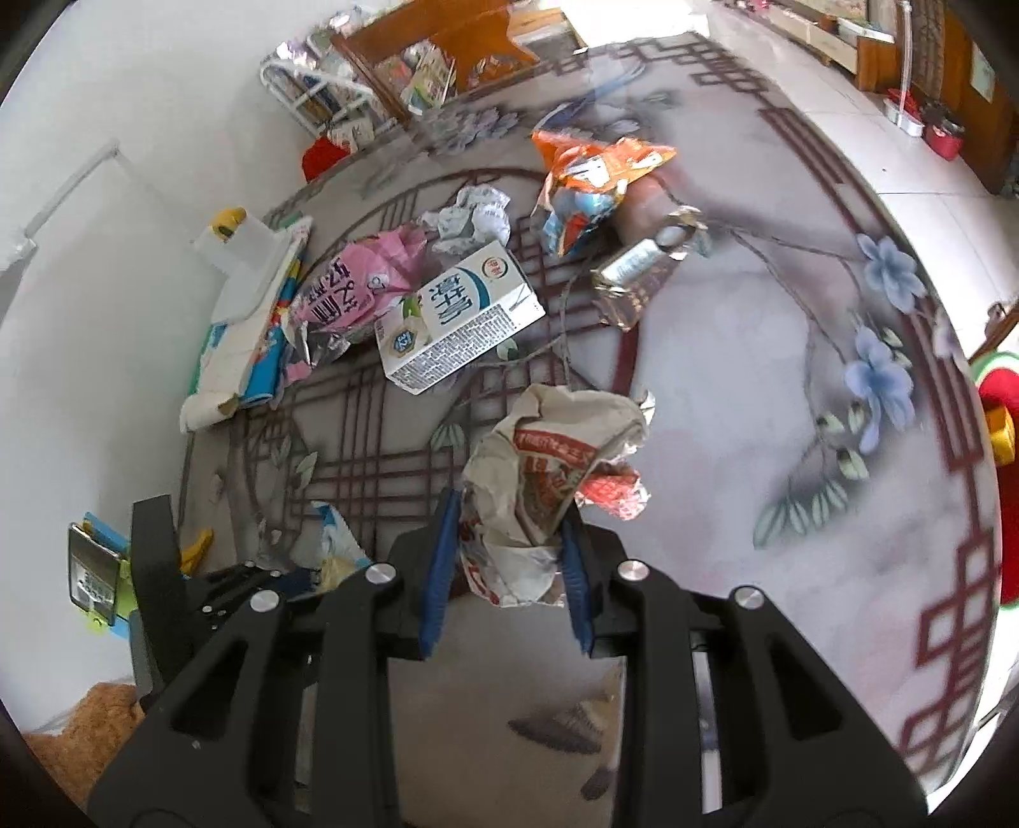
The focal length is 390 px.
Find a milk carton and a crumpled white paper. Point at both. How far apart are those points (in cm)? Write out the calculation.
Milk carton: at (459, 318), depth ~ 24.0 cm
Crumpled white paper: at (475, 213), depth ~ 26.1 cm
Offset in the image plane ~ 8.5 cm
Depth offset = 26.1 - 24.0 = 2.1 cm
Total distance = sqrt(offset in the image plane**2 + depth offset**2) = sqrt(8.5**2 + 2.1**2) = 8.8 cm
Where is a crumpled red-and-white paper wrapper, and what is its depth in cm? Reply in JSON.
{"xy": [555, 471], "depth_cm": 9.9}
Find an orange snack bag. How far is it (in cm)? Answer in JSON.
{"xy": [593, 171], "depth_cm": 21.4}
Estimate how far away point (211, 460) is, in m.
0.412
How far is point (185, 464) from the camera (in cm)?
45.6
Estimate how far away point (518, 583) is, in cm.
10.5
